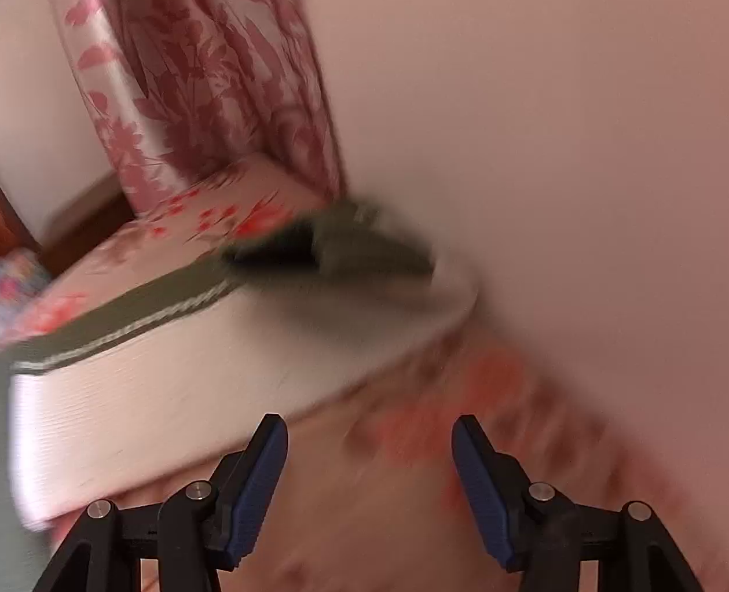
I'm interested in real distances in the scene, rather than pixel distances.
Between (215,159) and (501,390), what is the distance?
355 millimetres

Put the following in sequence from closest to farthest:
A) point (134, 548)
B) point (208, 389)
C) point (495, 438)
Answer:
point (134, 548) → point (495, 438) → point (208, 389)

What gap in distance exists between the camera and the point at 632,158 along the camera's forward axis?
75mm

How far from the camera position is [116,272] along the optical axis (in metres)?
0.262

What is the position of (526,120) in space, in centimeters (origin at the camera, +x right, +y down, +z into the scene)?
(5.6, -6.3, 10.5)

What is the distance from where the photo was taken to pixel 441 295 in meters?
0.175

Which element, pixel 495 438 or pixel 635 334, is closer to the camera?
pixel 635 334

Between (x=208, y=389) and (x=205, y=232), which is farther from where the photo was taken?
(x=205, y=232)

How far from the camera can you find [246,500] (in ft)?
0.227

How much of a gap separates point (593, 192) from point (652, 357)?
6.5cm

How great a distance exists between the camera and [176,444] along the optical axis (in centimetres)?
14.7

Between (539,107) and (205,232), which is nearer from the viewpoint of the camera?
(539,107)

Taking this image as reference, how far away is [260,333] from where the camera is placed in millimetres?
184

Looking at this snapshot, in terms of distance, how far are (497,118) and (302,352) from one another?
5.37 inches

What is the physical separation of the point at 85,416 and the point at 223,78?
0.327 m

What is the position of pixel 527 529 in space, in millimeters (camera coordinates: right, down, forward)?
(36, 50, 59)

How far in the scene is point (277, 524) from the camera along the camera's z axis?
0.117 meters

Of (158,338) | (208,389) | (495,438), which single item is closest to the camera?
(495,438)

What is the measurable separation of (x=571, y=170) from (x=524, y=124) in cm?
2.4

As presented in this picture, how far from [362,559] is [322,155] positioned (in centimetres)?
25.1

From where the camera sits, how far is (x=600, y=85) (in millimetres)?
71

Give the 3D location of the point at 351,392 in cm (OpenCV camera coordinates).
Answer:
(-0.6, 4.3, 15.4)

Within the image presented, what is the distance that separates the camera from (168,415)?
15.9cm
